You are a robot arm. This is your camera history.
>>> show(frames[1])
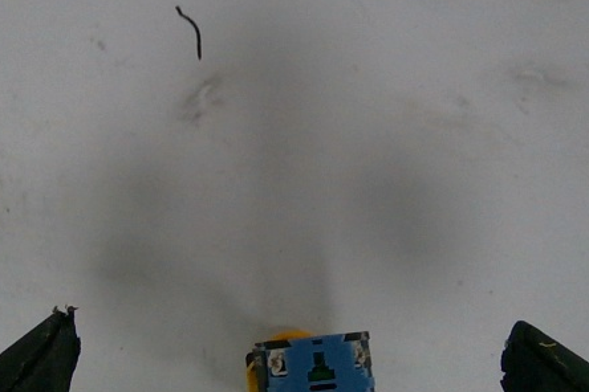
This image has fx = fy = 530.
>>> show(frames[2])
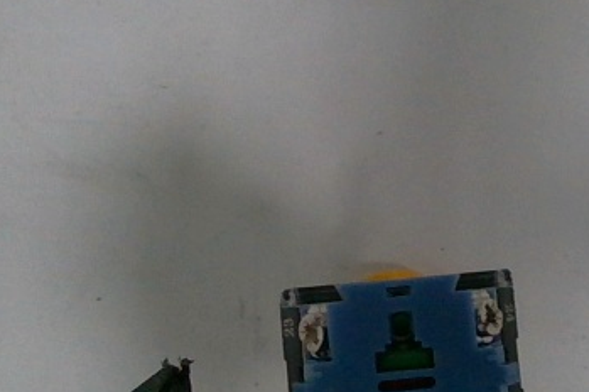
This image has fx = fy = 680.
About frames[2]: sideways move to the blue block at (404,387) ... left: 0.3 inches
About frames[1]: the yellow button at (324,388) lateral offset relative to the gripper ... right: 0.7 inches
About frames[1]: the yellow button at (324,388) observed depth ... 6.2 inches
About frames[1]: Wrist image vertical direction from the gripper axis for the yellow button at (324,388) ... down
